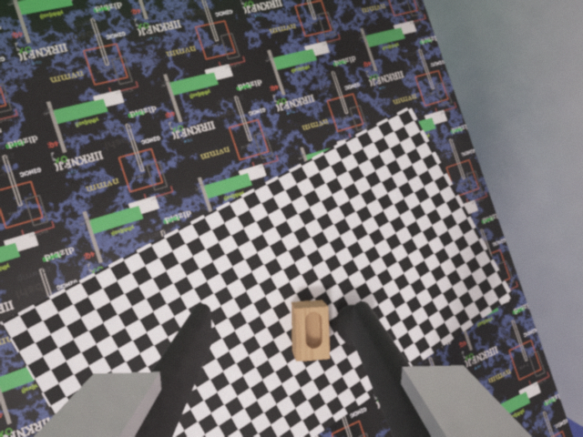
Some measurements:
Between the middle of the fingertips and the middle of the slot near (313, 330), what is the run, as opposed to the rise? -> 4.5 inches
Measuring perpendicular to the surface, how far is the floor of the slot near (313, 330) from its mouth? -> 0.6 inches
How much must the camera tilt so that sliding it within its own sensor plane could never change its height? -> 9 degrees
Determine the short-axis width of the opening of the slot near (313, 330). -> 0.9 inches
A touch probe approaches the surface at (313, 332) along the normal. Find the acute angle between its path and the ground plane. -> 90 degrees
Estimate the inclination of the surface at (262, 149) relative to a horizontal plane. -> 0 degrees
